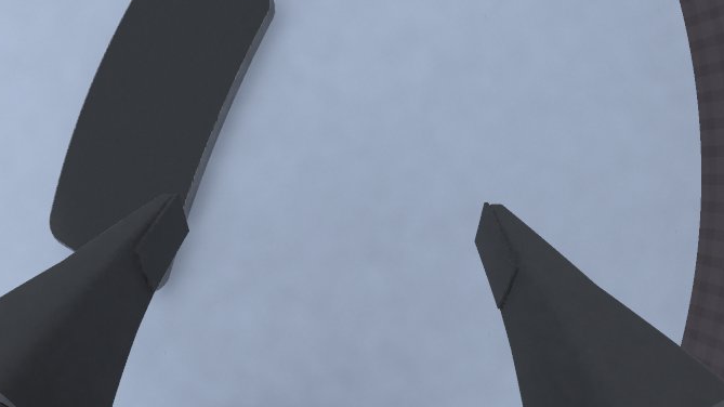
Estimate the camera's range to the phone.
It's roughly 5.7 in from the lens.

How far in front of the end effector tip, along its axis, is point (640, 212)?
About 2.6 in along the axis.

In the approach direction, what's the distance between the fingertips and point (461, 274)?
About 1.4 in, forward only.

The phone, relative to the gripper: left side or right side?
For the phone, it's left.

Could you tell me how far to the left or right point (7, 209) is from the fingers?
7.5 in to the left, more or less.

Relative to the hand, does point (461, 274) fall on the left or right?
Right!

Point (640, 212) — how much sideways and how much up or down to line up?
Move the gripper 7.7 in to the right and 2.0 in down.

